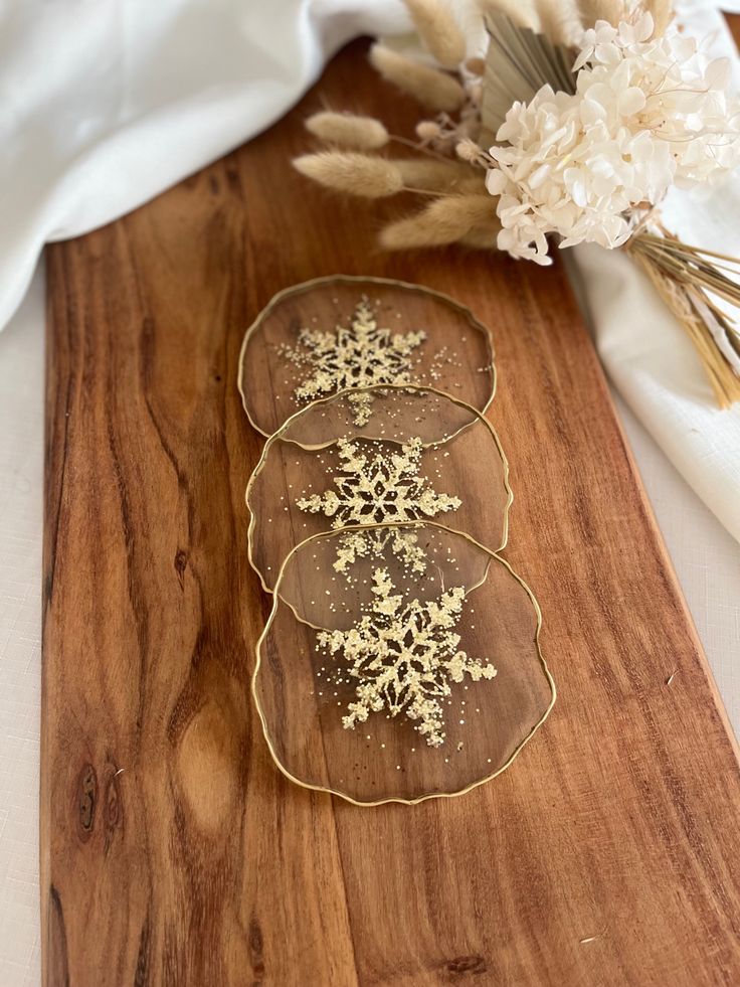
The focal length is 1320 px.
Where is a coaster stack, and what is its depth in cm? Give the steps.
Position in the image: (380, 546)
Edge pixels: (352, 281), (416, 800)
Span in the image = √((416 − 352)² + (800 − 281)²) = 523 px
Real span ≈ 18.5 cm
Distance = focal length × real span ÷ span in the image = 1320 × 18.5 ÷ 523 = 46.7 cm
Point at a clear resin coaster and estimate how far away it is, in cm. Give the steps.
Position in the image: (400, 667)
Edge pixels: (255, 691), (536, 643)
Span in the image = √((536 − 255)² + (691 − 643)²) = 285 px
Real span ≈ 9.8 cm
Distance = focal length × real span ÷ span in the image = 1320 × 9.8 ÷ 285 = 45.4 cm
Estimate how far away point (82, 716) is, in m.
0.456
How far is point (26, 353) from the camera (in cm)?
54.9
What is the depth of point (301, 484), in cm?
48.4
